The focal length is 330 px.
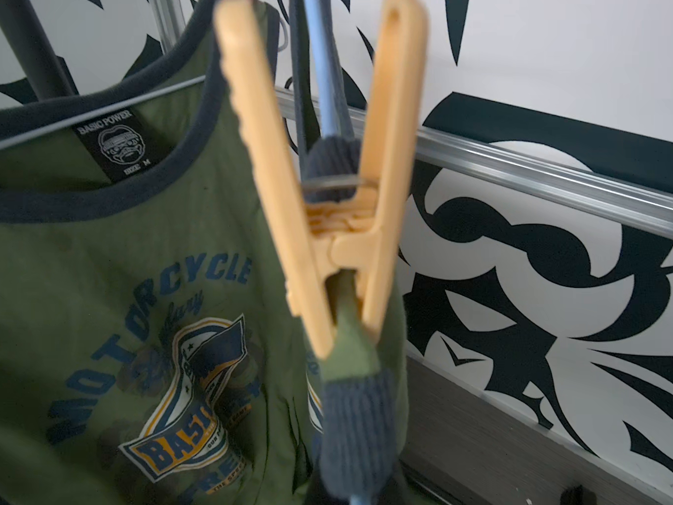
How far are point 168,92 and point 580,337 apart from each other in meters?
0.555

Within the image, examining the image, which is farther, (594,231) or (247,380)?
(247,380)

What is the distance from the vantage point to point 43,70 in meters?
0.253

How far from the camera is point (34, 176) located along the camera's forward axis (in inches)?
8.29

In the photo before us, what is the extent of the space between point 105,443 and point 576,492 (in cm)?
58.1

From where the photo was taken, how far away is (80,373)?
0.246 meters

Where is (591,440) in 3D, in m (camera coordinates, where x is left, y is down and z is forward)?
(-0.426, 0.291, 0.522)

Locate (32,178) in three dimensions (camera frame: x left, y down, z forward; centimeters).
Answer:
(17.5, -4.1, 21.0)

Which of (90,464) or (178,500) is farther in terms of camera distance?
(178,500)

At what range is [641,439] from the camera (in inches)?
18.48

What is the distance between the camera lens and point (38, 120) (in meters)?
0.208

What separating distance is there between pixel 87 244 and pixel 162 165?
2.65 inches

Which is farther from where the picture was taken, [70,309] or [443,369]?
[443,369]

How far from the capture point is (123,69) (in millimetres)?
535

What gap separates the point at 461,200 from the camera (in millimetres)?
442

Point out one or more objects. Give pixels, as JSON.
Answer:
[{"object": "yellow clothespin", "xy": [323, 187]}]

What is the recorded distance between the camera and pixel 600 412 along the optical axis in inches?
19.15

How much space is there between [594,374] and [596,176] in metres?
0.298
